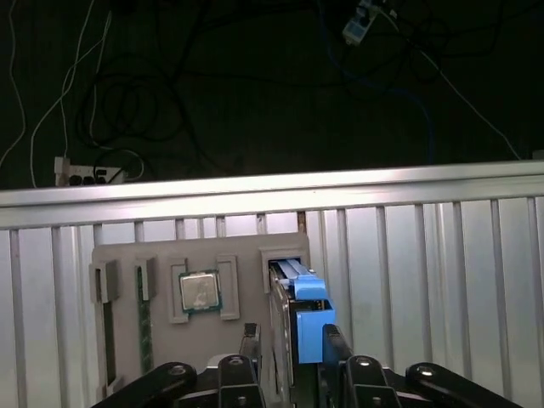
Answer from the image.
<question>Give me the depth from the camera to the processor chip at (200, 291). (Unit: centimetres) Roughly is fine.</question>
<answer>31 cm</answer>
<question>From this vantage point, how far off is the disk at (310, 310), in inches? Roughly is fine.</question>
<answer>7 in</answer>
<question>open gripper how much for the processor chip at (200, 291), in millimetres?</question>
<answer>35 mm</answer>
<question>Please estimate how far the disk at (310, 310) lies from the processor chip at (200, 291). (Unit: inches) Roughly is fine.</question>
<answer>6 in</answer>
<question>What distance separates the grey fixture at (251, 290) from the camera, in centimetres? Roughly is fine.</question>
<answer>32 cm</answer>
